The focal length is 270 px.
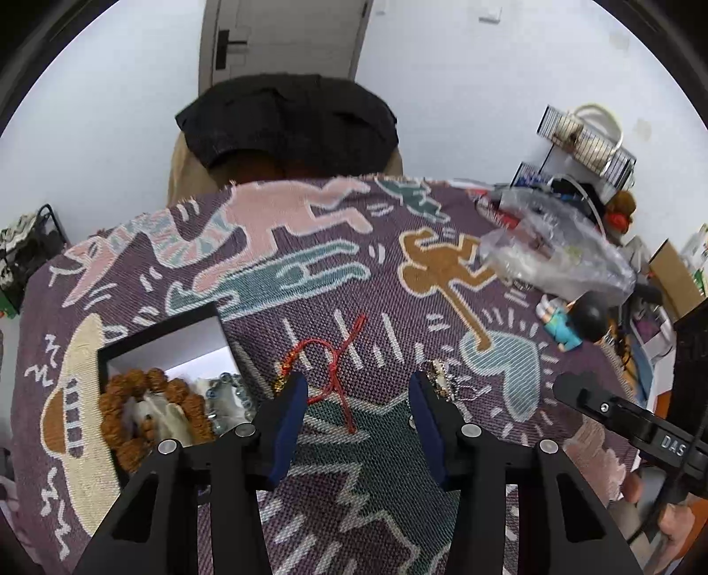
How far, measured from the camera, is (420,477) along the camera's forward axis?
173 millimetres

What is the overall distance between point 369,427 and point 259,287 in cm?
16.5

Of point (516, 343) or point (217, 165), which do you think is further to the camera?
point (217, 165)

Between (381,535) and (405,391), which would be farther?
(405,391)

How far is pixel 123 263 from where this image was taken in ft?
0.78

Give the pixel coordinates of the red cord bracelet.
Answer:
[332,367]

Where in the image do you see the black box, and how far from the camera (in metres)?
(164,336), 0.156 metres

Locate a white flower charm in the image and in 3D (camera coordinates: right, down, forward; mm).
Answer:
(443,376), at (74, 59, 219)

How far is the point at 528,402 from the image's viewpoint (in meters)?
0.23

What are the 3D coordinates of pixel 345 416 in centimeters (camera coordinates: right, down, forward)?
(-0.8, 8.3, 19.6)

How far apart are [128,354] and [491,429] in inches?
11.76

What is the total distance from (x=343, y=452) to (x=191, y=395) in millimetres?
117

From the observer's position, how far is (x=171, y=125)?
91.6 centimetres

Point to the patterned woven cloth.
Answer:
(443, 509)

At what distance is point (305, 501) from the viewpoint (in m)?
0.15

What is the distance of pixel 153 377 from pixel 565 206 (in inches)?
21.65

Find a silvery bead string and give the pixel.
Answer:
[225, 385]

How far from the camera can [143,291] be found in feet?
0.74

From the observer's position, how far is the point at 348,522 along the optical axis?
145 millimetres

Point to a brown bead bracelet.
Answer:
[151,412]

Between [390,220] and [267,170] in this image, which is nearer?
[390,220]

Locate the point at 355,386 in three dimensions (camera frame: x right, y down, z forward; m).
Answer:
(-0.001, 0.064, 0.214)

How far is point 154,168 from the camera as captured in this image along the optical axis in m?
1.04
